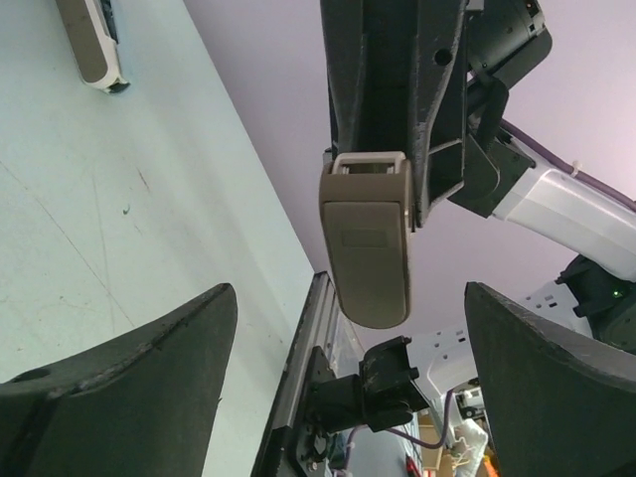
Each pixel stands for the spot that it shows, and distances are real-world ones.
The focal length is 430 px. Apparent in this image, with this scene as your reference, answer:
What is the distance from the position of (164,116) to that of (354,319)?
1.298ft

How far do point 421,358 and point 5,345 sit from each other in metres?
0.385

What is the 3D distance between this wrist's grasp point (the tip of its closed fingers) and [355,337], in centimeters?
72.4

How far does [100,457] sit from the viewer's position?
0.238 feet

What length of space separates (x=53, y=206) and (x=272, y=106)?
47.5 cm

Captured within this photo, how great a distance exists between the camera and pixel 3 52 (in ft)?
0.993

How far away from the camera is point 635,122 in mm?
651

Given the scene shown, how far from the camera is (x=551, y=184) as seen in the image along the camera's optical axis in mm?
326

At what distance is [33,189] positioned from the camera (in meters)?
0.286

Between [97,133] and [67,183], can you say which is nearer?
[67,183]

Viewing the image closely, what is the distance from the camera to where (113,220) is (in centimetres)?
34.4

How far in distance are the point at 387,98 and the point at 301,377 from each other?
0.418 metres

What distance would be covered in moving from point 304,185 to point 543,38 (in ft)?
1.722

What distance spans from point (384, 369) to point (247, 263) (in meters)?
0.208

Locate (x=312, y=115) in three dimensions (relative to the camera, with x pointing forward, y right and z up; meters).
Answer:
(0.714, -0.007, 0.204)

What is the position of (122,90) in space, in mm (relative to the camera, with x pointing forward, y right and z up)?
(385, -169, 128)

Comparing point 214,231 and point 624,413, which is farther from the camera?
point 214,231

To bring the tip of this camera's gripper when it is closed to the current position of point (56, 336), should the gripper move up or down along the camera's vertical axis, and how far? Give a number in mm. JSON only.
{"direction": "down", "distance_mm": 40}

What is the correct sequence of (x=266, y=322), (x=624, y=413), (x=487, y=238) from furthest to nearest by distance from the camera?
1. (x=487, y=238)
2. (x=266, y=322)
3. (x=624, y=413)

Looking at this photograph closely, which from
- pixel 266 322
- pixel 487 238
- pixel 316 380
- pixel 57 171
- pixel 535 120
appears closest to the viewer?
pixel 57 171

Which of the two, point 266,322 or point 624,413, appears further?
point 266,322

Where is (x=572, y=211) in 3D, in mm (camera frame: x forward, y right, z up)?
(342, 215, 23)

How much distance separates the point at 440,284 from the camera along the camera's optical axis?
0.804 m

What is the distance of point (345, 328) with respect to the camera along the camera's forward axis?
2.651ft

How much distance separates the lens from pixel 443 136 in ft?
0.685

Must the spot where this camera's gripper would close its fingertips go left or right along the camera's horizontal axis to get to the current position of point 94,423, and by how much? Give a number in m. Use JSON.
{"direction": "left", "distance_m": 0.047}

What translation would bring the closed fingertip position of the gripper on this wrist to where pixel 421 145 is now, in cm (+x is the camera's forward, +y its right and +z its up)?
(1.6, 3.0, 5.5)
